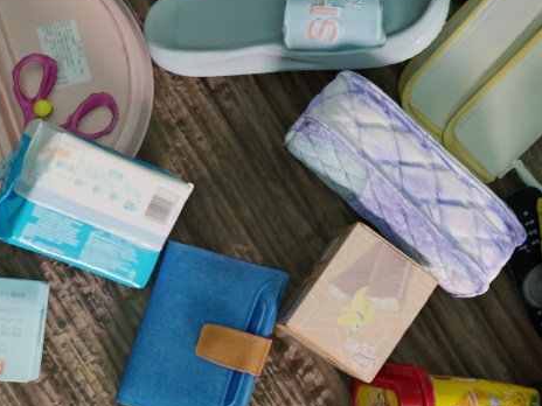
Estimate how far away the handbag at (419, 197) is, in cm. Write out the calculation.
Edges: (312, 100), (500, 272)
Physical span: about 19.6 cm
Apparent span = sqrt((500 - 312)^2 + (272 - 100)^2) = 255 px
Focal length: about 1070 px
Distance from the camera = focal length * physical span / apparent span = 1070 * 19.6 / 255 = 82.2 cm
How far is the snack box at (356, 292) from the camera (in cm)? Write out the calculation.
Edges: (394, 245), (318, 357)
Physical span: about 10.4 cm
Apparent span = sqrt((394 - 318)^2 + (357 - 245)^2) = 135 px
Distance from the camera = focal length * physical span / apparent span = 1070 * 10.4 / 135 = 82.4 cm
